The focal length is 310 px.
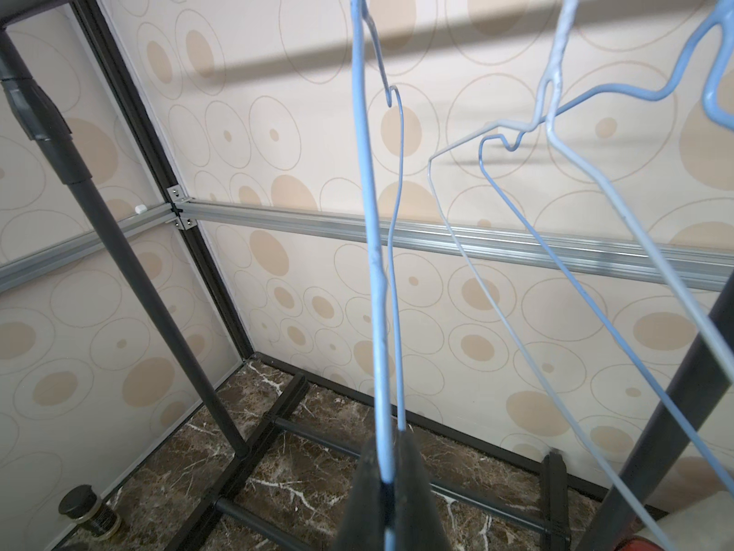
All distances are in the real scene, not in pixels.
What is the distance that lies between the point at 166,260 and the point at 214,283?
117 mm

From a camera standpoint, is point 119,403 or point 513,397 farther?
point 119,403

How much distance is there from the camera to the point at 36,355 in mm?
582

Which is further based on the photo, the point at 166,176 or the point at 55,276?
the point at 166,176

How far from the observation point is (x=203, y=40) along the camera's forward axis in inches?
18.93

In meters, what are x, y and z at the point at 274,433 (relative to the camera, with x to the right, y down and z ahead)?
(-0.196, 0.317, 0.682)

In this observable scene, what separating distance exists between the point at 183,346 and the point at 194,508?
0.327 m

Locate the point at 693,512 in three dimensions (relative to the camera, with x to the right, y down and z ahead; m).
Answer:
(0.377, 0.254, 0.325)

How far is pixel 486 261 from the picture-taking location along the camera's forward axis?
0.431 meters

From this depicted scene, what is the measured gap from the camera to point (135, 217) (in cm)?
66.2

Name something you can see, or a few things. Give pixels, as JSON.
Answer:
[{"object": "bare light-blue wire hanger", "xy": [369, 200]}]

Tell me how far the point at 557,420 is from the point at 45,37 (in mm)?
1027

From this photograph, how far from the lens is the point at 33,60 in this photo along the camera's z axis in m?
0.525

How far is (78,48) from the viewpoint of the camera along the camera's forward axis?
564mm

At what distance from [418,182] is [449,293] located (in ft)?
0.581

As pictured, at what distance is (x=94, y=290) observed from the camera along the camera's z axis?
635mm

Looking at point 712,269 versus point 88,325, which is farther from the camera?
point 88,325

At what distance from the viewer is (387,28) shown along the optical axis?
1.124 feet
